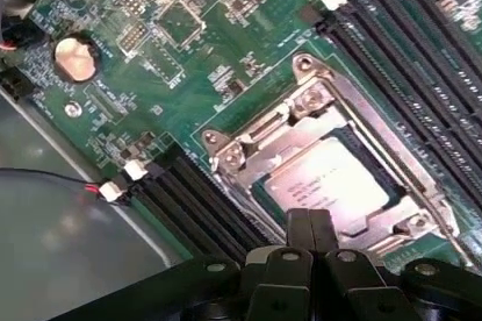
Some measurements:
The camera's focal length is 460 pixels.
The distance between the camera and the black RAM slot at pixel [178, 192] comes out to 22.1 cm.
